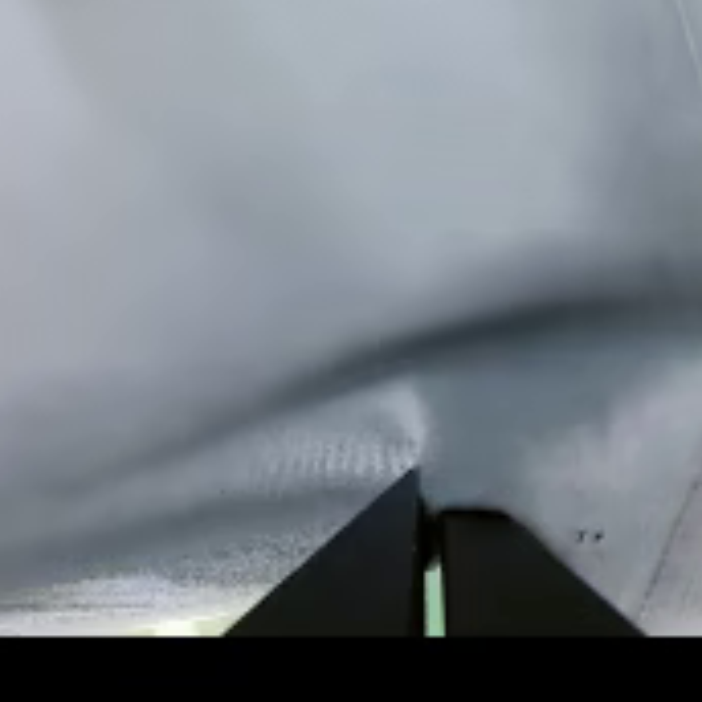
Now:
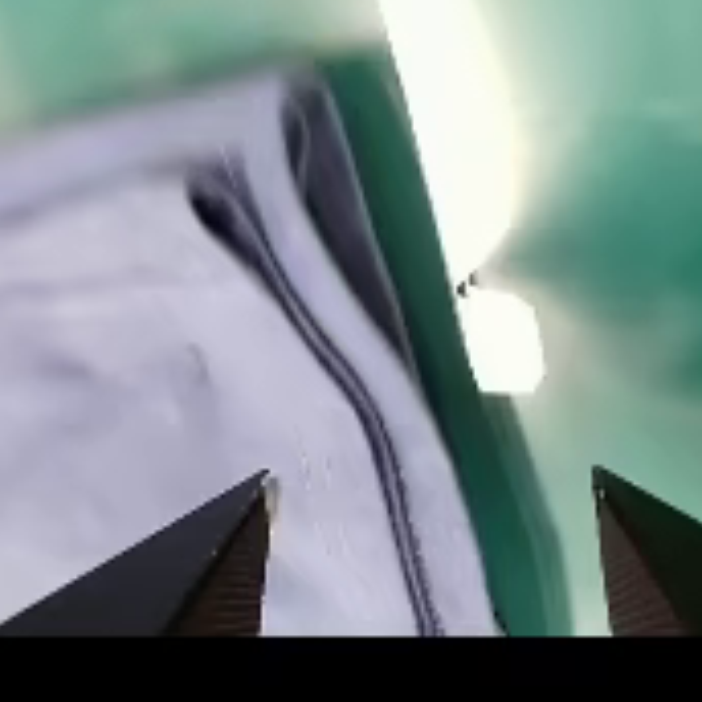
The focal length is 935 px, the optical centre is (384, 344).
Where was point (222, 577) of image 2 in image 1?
on the gripper
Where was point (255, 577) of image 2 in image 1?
on the gripper
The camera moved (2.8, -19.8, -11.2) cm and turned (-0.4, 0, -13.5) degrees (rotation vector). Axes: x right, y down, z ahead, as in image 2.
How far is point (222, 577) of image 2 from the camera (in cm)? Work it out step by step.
In image 1: it moves with the camera, so can't triangulate
Depth: about 16.3 cm
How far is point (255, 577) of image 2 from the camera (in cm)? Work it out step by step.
In image 1: it moves with the camera, so can't triangulate
Depth: about 18.5 cm
